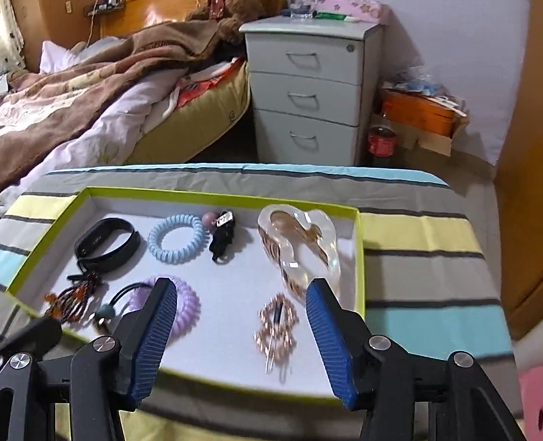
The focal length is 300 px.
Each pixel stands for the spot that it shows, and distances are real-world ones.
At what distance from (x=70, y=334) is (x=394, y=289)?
24.2 cm

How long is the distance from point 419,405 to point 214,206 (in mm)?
232

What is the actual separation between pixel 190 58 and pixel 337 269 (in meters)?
0.954

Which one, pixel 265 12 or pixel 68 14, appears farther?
pixel 68 14

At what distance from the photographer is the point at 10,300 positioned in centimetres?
20.3

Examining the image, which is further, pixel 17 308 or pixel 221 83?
pixel 221 83

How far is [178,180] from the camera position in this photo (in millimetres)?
328

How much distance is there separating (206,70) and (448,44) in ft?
3.164

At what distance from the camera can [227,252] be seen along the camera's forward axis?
0.249 metres

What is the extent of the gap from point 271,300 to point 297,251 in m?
0.040

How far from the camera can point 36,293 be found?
20.8 centimetres

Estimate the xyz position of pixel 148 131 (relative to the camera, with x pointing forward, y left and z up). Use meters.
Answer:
(0.718, 0.323, 0.236)

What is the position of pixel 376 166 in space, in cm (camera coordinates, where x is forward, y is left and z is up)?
(102.7, -38.5, 19.3)

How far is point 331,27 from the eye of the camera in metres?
0.745

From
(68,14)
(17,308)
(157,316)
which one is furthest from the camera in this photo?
(68,14)

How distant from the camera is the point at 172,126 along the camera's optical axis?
0.782 meters

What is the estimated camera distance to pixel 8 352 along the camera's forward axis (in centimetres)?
8.2

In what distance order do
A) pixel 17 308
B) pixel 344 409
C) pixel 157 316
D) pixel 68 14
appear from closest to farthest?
pixel 157 316, pixel 344 409, pixel 17 308, pixel 68 14

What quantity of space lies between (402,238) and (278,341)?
0.147 m

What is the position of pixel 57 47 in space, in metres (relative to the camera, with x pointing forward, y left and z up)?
(1.318, 1.352, 1.126)

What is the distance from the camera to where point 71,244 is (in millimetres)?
256

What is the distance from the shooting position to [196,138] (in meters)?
0.865

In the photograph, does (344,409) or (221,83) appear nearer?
(344,409)
